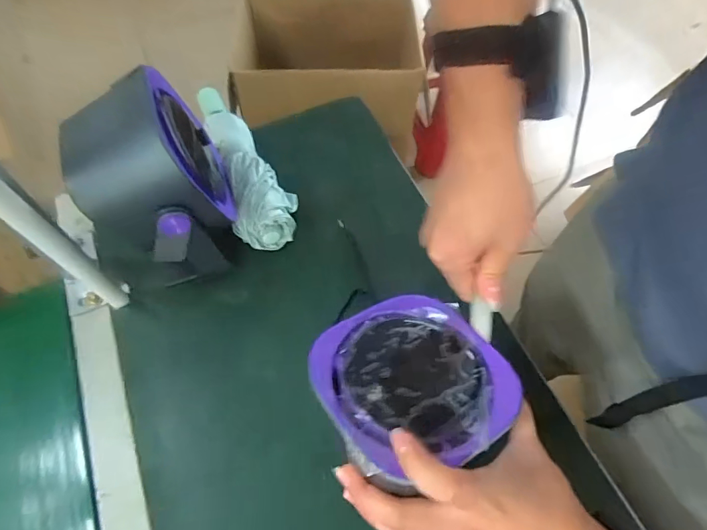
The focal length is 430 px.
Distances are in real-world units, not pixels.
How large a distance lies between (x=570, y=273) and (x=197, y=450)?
0.494 metres

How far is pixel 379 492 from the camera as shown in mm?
292

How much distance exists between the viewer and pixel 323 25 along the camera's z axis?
61.11 inches

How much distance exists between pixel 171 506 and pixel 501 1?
0.561m

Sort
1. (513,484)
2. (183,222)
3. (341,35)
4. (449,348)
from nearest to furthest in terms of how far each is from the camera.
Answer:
(513,484)
(449,348)
(183,222)
(341,35)

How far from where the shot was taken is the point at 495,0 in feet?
1.343

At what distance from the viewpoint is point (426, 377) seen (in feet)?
1.062

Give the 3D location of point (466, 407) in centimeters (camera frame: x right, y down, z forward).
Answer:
(8.1, 10.2, 30.8)

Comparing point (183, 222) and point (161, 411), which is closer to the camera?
point (183, 222)

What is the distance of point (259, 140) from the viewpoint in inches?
24.05

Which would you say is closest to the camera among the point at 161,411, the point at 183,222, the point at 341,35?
the point at 183,222

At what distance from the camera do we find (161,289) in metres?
0.491

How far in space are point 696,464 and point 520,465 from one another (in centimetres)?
27.9

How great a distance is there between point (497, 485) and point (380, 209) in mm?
357

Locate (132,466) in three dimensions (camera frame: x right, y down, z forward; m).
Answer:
(-0.208, 0.190, 0.407)

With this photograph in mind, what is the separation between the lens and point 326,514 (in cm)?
39.5

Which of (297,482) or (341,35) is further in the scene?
(341,35)

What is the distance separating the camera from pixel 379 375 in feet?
1.060

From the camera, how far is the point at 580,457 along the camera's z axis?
400 millimetres

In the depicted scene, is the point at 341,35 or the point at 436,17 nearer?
the point at 436,17

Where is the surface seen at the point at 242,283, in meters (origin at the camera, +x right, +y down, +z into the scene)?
(-0.130, 0.022, 0.504)

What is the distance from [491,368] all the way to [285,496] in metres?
0.229

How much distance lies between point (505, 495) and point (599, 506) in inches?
5.83
